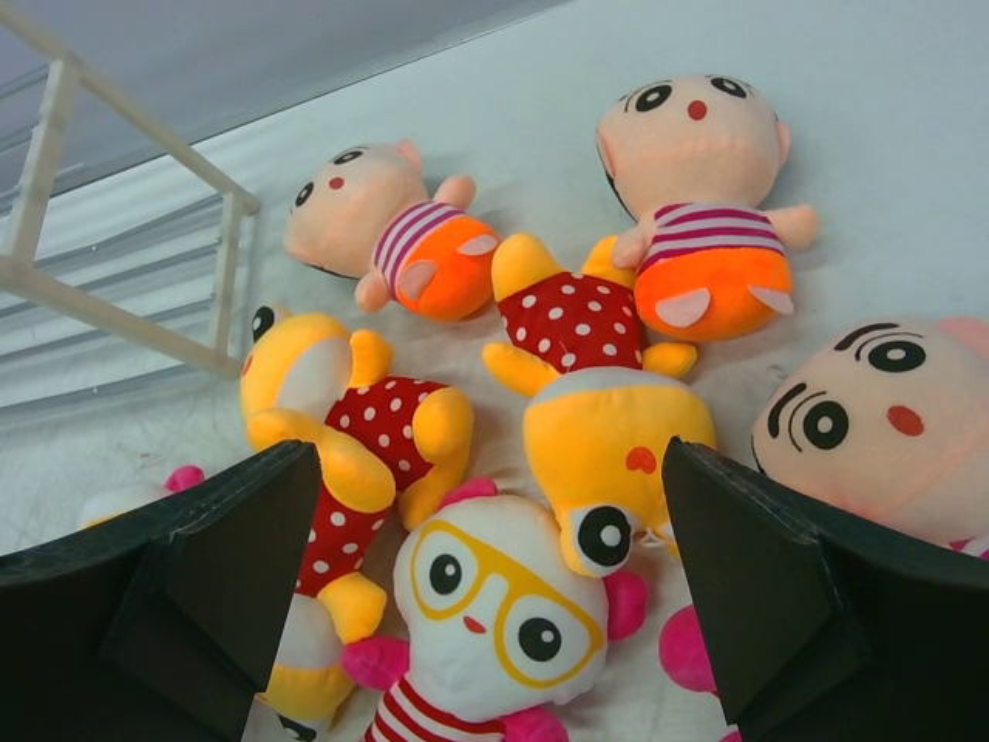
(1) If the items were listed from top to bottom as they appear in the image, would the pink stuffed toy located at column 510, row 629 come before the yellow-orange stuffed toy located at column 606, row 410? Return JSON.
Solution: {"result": "no"}
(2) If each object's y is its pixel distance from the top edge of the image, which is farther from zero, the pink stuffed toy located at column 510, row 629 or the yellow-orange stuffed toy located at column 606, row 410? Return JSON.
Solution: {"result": "the pink stuffed toy"}
